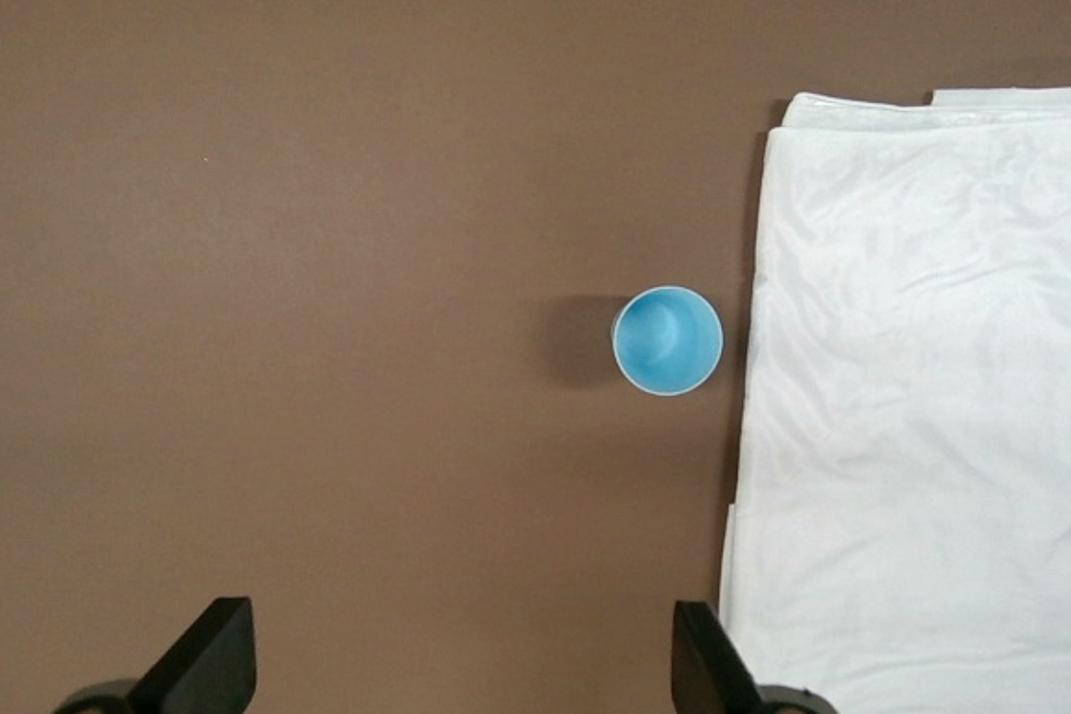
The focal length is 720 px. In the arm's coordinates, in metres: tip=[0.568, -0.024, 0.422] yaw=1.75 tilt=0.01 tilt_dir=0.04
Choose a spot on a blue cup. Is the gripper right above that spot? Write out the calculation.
Blue cup: pixel (668, 333)
Going straight down, the gripper lands at: (497, 403)
Error right in the picture ≈ 0.138 m
Error up in the picture ≈ 0.054 m
Picture right, in the arm's axes = (cos(yaw), sin(yaw)) = (cos(1.75), sin(1.75)) = (-0.178, 0.984)
Picture up, in the arm's axes = (-sin(yaw), cos(yaw)) = (-0.984, -0.178)
Move = error right · picture right + error up · picture up = 0.138 · (-0.178, 0.984) + 0.054 · (-0.984, -0.178) = (-0.078, 0.126) m
Goal = tip + move = (0.568, -0.024) + (-0.078, 0.126) = (0.490, 0.102) m
Length of the move = √((-0.078)² + 0.126²) = 0.148 m
Lined up (within 0.02 m)? 0.148 ≥ 0.02, so no
